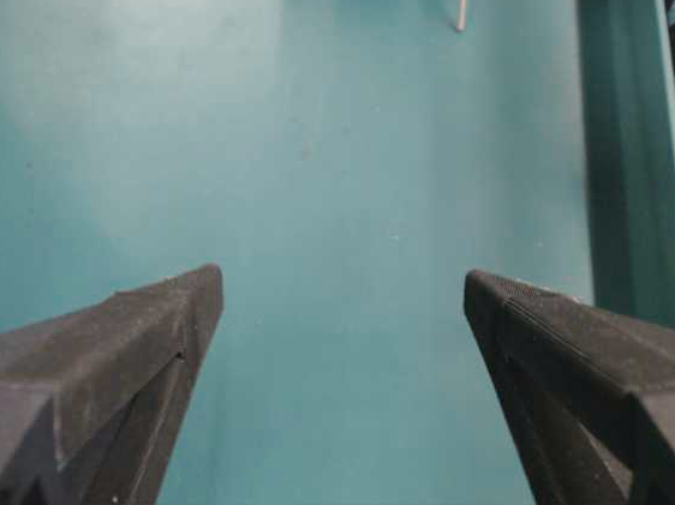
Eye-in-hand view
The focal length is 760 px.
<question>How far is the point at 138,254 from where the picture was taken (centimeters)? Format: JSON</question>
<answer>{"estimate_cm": 25.4}</answer>
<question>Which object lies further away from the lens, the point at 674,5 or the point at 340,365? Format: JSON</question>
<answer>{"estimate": "point at 674,5"}</answer>
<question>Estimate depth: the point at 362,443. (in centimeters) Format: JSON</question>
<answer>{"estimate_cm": 23.4}</answer>
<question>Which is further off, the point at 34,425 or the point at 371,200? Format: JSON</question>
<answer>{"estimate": "point at 371,200"}</answer>
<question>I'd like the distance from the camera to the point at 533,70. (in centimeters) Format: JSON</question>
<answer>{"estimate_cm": 29.3}</answer>
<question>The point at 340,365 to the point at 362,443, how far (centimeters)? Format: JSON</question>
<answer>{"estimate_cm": 2.5}</answer>
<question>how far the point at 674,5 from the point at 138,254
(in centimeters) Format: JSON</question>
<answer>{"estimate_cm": 21.3}</answer>
